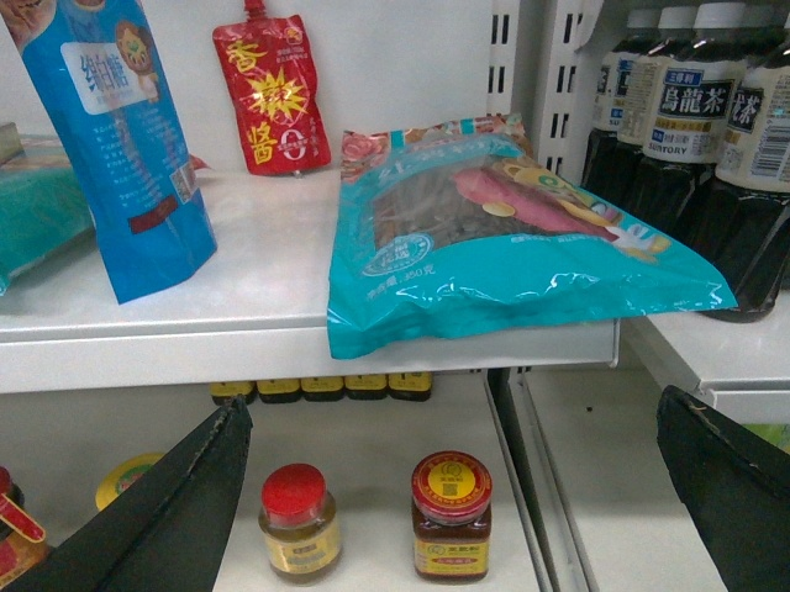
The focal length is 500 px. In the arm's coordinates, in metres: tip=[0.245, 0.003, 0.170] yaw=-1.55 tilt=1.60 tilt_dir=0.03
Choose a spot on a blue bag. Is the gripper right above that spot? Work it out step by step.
Blue bag: at (119, 137)
Spot straight below the gripper: below the picture
Error right in the picture ≈ -0.165 m
Error up in the picture ≈ 0.205 m
Picture right, in the arm's axes = (cos(yaw), sin(yaw)) = (cos(-1.55), sin(-1.55)) = (0.021, -1.000)
Picture up, in the arm's axes = (-sin(yaw), cos(yaw)) = (1.000, 0.021)
Move = error right * picture right + error up * picture up = -0.165 * (0.021, -1.000) + 0.205 * (1.000, 0.021) = (0.202, 0.169) m
New position = tip + move = (0.245, 0.003) + (0.202, 0.169) = (0.447, 0.172) m
Length of the move = sqrt(0.202^2 + 0.169^2) = 0.263 m
Lined up (within 0.02 m)? 0.263 >= 0.02, so no
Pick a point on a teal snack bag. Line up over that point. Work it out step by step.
Teal snack bag: at (494, 236)
Spot straight below the gripper: below the picture
Error right in the picture ≈ 0.042 m
Error up in the picture ≈ 0.187 m
Picture right, in the arm's axes = (cos(yaw), sin(yaw)) = (cos(-1.55), sin(-1.55)) = (0.021, -1.000)
Picture up, in the arm's axes = (-sin(yaw), cos(yaw)) = (1.000, 0.021)
Move = error right * picture right + error up * picture up = 0.042 * (0.021, -1.000) + 0.187 * (1.000, 0.021) = (0.188, -0.038) m
New position = tip + move = (0.245, 0.003) + (0.188, -0.038) = (0.433, -0.035) m
Length of the move = sqrt(0.188^2 + (-0.038)^2) = 0.192 m
Lined up before the move (within 0.02 m)? 0.192 >= 0.02, so no
